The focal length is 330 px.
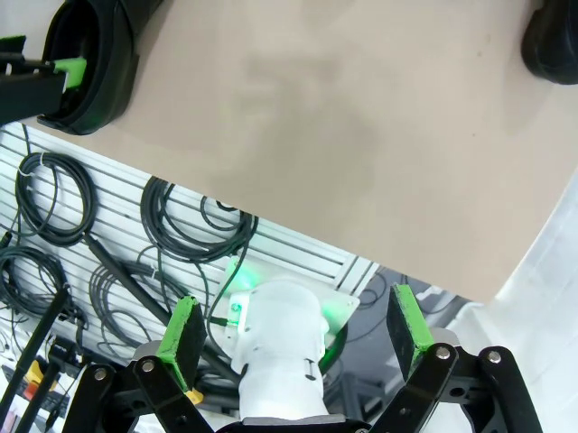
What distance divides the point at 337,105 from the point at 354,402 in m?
1.809

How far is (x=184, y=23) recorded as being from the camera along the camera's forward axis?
0.255m

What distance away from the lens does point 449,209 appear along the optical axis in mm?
343

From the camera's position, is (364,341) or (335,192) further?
(364,341)

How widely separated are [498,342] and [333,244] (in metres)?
1.310

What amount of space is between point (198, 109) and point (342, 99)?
13.9 cm

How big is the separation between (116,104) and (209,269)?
0.338m

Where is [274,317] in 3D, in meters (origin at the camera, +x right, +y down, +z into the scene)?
(-0.024, 0.140, 0.488)

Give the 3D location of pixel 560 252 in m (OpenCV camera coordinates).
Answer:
(1.163, 0.114, 1.060)

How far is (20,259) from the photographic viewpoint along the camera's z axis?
1.723ft

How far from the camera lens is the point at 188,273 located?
1.789 feet

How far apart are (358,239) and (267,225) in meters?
0.186

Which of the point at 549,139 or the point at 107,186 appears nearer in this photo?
the point at 549,139

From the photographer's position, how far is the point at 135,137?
303 mm

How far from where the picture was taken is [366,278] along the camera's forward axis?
557mm

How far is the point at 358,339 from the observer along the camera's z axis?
1664 mm

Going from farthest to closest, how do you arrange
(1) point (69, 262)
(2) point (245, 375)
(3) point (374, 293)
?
(3) point (374, 293), (1) point (69, 262), (2) point (245, 375)

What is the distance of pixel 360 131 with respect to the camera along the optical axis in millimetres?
306

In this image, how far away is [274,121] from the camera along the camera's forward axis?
11.86 inches

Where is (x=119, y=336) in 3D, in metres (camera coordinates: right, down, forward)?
(-0.361, 0.234, 0.602)

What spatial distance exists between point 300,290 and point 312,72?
0.363m

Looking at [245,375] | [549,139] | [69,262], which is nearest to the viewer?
[549,139]
